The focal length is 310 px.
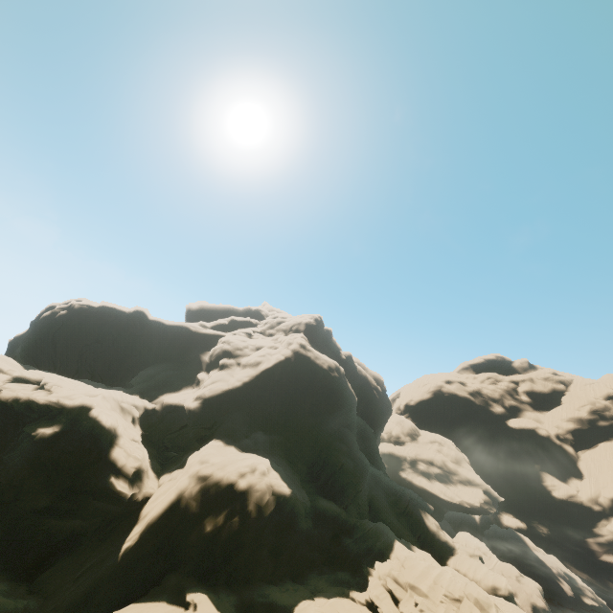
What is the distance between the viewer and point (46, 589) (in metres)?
20.1

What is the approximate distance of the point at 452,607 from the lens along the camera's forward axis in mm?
19156

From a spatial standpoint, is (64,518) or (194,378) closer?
(64,518)

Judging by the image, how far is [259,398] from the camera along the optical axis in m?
37.6

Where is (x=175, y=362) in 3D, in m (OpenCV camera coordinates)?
(-18.66, 8.00, 43.75)

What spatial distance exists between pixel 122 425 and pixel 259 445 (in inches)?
508

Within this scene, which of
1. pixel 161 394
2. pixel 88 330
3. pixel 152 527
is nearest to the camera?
pixel 152 527

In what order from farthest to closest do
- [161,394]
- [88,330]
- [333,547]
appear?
[88,330]
[161,394]
[333,547]

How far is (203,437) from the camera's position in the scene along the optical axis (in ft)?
101

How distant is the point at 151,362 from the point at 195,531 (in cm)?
3003

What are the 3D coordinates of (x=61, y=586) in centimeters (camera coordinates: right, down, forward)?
(-1592, 1822, 1994)

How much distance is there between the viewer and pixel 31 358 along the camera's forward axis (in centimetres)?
4312

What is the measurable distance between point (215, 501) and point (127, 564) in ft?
19.6

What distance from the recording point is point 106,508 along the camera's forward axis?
22.8 m

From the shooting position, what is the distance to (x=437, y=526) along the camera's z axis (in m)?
41.7

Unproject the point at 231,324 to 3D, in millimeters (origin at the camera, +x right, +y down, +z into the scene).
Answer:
(-13715, 3232, 55906)

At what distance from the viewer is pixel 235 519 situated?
21.7 meters

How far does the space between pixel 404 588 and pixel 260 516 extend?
10.8 meters

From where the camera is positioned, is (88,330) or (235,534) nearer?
(235,534)

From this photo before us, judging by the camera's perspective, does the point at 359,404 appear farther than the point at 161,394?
Yes

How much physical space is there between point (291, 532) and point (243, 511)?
17.8 ft

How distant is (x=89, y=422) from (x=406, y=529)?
3872 cm

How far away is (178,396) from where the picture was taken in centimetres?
3497
